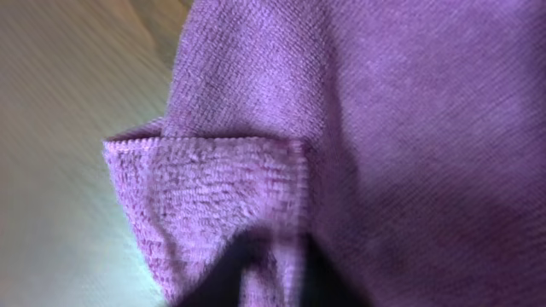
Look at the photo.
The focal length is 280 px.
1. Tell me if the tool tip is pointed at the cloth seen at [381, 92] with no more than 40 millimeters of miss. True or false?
False.
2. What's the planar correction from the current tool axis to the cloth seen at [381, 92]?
38 millimeters right, 50 millimeters up.
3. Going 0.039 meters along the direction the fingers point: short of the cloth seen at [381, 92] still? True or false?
False.
